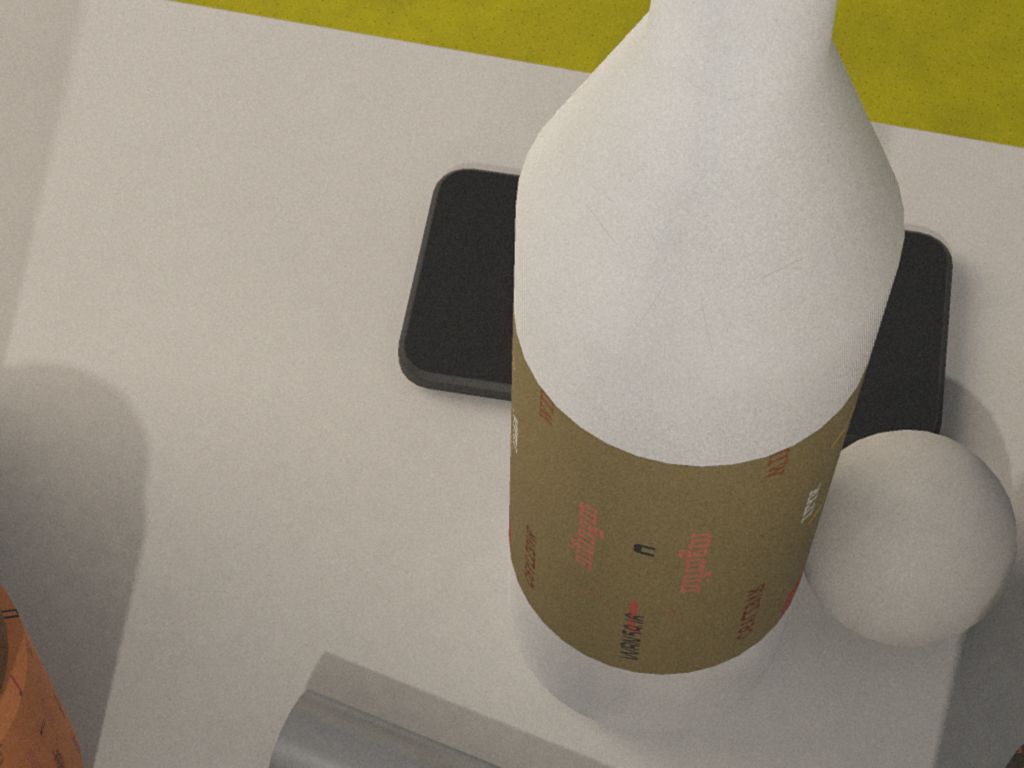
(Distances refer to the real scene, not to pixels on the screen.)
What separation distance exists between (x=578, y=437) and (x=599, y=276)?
0.053 metres

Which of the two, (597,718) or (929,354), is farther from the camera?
(929,354)

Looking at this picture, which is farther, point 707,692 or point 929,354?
point 929,354

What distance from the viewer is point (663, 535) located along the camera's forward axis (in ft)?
1.458

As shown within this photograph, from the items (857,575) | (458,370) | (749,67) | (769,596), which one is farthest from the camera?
(458,370)

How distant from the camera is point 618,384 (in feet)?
1.303

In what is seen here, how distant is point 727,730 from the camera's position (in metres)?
0.546

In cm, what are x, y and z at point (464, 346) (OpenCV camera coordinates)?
(-1.4, -1.1, 59.5)

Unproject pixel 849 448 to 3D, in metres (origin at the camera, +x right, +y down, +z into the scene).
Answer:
(0.088, 0.017, 0.541)

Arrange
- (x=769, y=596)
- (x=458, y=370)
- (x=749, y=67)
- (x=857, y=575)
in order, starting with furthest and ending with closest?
1. (x=458, y=370)
2. (x=857, y=575)
3. (x=769, y=596)
4. (x=749, y=67)

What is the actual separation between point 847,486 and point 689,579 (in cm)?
8.1

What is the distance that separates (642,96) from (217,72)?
320 mm

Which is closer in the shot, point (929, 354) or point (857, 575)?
point (857, 575)

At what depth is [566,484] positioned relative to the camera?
0.446 meters

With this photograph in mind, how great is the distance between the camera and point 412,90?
652mm

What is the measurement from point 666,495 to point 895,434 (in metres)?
0.129

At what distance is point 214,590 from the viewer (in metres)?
0.565

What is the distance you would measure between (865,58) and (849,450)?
3.573 ft

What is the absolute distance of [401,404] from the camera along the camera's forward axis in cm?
59.5

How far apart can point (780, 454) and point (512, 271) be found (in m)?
0.202

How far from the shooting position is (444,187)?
0.623 metres

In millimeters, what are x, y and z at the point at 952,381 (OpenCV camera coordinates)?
(128, -1, 601)

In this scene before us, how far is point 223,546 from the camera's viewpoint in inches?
22.51
